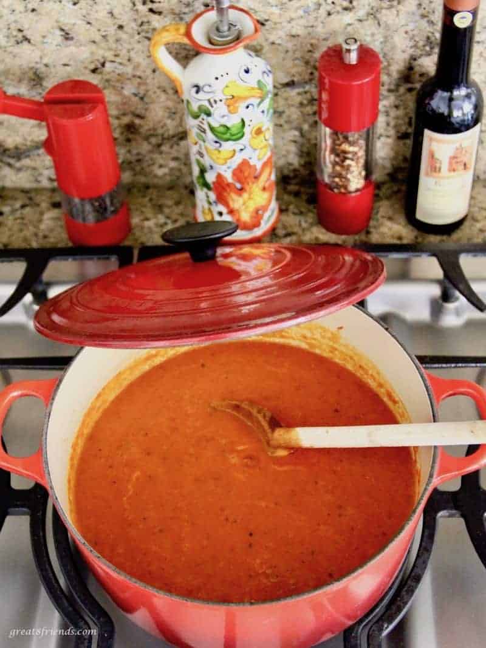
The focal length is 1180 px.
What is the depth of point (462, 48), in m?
0.989
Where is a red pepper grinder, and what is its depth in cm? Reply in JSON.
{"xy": [346, 135], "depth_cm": 105.8}
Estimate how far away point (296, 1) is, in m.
1.047
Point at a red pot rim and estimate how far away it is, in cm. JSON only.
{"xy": [265, 603], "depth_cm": 80.0}
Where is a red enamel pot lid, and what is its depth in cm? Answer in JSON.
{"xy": [211, 293], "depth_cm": 86.7}
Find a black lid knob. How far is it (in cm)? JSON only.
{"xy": [200, 238], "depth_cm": 90.0}
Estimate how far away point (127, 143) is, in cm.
117.0
